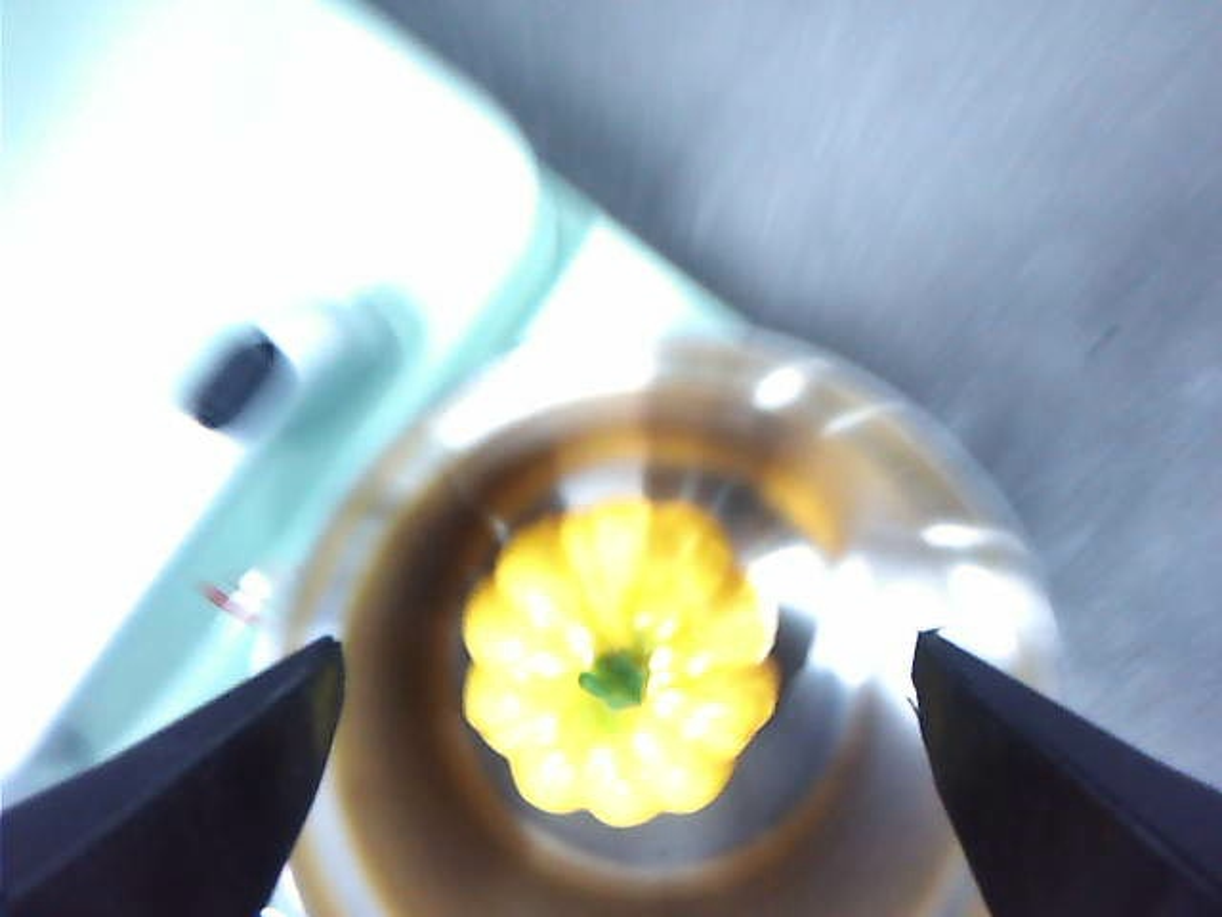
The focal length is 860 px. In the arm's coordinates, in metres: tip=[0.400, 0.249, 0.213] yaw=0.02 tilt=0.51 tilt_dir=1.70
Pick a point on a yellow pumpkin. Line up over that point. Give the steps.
Yellow pumpkin: pixel (619, 684)
Spot straight below the gripper: (647, 626)
Error right in the image ≈ -0.006 m
Error up in the image ≈ -0.013 m
Image right, in the arm's axes = (cos(yaw), sin(yaw)) = (cos(0.02), sin(0.02)) = (1.000, 0.020)
Image up, in the arm's axes = (-sin(yaw), cos(yaw)) = (-0.020, 1.000)
Move = error right · image right + error up · image up = -0.006 · (1.000, 0.020) + (-0.013) · (-0.020, 1.000) = (-0.006, -0.013) m
Goal = tip + move = (0.400, 0.249) + (-0.006, -0.013) = (0.394, 0.236) m
Distance to move = √((-0.006)² + (-0.013)²) = 0.014 m
Already lined up (within 0.02 m)? 0.014 < 0.02, so yes
